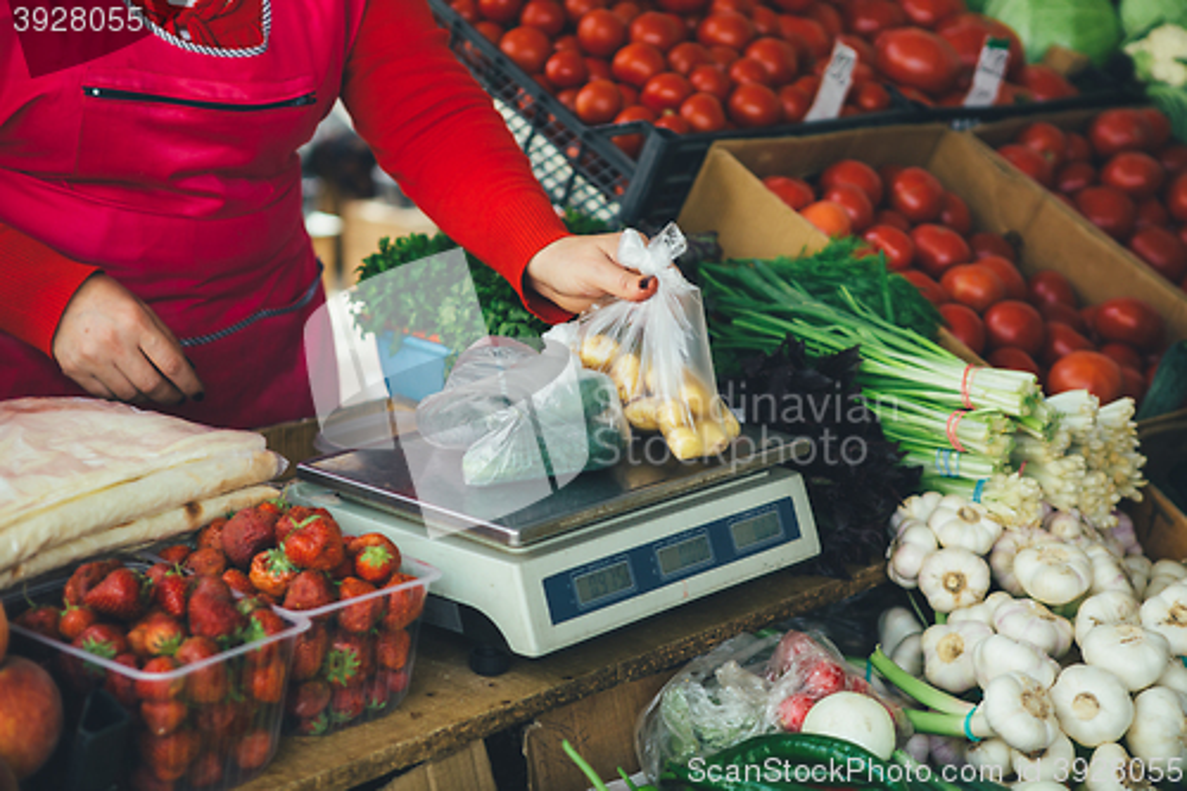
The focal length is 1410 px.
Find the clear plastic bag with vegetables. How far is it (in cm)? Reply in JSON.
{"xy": [661, 352], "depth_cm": 102.8}
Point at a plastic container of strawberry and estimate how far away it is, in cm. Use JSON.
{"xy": [357, 656], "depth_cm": 84.0}
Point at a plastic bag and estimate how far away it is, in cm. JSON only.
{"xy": [746, 697], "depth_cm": 102.7}
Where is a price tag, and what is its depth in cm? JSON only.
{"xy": [834, 84], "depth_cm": 185.0}
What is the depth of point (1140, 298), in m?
1.759
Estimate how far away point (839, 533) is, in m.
1.125
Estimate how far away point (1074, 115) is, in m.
2.117
